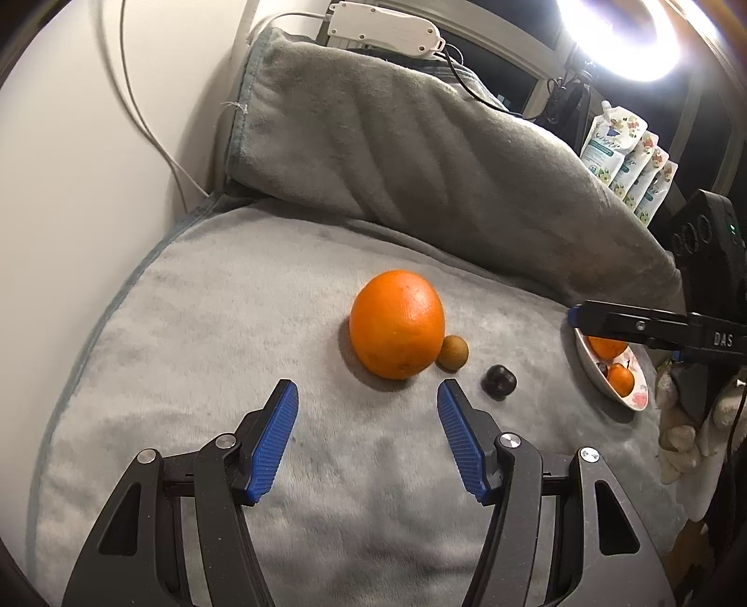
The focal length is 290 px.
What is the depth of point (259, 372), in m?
0.163
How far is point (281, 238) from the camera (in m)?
0.262
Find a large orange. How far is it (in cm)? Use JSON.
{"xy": [398, 310], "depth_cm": 16.5}
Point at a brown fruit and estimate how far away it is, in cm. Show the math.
Location: (455, 353)
Edge pixels: (448, 371), (459, 337)
Size in pixels = sqrt((459 - 448)^2 + (371 - 337)^2) = 36 px
Physical size: about 2.7 cm
Distance = focal length * physical size / size in pixels = 290 * 2.7 / 36 = 21.8 cm
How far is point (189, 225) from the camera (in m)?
0.231
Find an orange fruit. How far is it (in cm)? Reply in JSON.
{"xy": [602, 349], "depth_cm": 27.0}
